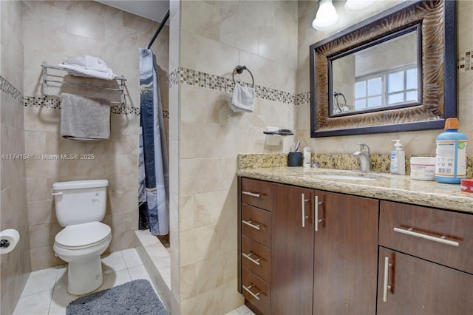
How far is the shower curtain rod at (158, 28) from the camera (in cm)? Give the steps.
Edge pixels: (169, 11), (147, 49)
Real size ≈ 37.9 cm
Size in pixels = √((169 - 147)² + (49 - 11)²) = 44 px
Focal length ≈ 220 px
Depth = focal length × real size / size in pixels = 220 × 37.9 / 44 = 189.5 cm
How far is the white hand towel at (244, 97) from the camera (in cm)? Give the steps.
Edge pixels: (237, 82), (237, 111)
Real size ≈ 17.9 cm
Size in pixels = 111 - 82 = 29 px
Depth = focal length × real size / size in pixels = 220 × 17.9 / 29 = 135.8 cm
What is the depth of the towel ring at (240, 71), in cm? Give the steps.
Edge pixels: (231, 77), (253, 77)
Real size ≈ 14.3 cm
Size in pixels = 253 - 231 = 22 px
Depth = focal length × real size / size in pixels = 220 × 14.3 / 22 = 143.0 cm
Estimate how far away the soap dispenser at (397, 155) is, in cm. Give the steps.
Edge pixels: (397, 139), (397, 174)
Real size ≈ 19.0 cm
Size in pixels = 174 - 139 = 35 px
Depth = focal length × real size / size in pixels = 220 × 19.0 / 35 = 119.4 cm
